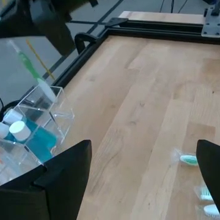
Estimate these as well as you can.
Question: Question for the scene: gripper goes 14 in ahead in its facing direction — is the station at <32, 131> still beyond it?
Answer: No

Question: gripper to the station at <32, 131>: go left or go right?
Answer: Left

